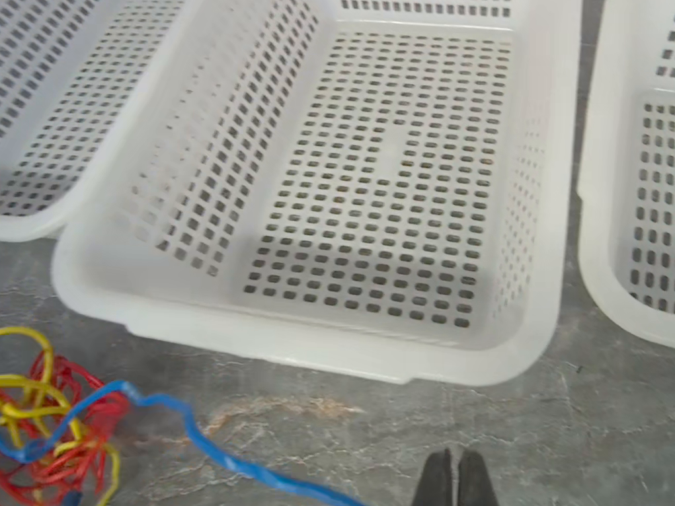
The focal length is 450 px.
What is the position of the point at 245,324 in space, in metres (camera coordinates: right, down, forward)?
(-0.040, 0.031, 0.229)

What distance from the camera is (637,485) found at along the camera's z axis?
23.0 centimetres

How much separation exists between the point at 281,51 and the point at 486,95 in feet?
0.584

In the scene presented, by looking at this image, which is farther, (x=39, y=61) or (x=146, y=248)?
(x=39, y=61)

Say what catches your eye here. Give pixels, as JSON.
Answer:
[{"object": "blue cable", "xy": [291, 485]}]

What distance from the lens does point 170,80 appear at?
31.6 cm

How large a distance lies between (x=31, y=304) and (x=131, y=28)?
27.5 cm

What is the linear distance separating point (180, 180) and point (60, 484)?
0.189 meters

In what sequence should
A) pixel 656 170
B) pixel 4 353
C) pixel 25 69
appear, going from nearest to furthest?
1. pixel 656 170
2. pixel 4 353
3. pixel 25 69

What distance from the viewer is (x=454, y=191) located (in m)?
0.330

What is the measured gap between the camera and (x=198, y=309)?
0.793ft

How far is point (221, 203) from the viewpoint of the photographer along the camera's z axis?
1.161ft

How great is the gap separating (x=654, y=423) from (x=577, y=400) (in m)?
0.046

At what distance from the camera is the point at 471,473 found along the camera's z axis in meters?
0.082

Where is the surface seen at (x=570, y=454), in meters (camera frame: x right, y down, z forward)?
(0.139, 0.114, 0.248)

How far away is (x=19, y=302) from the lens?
16.64 inches

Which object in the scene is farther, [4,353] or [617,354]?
[4,353]

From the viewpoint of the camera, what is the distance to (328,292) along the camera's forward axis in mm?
331
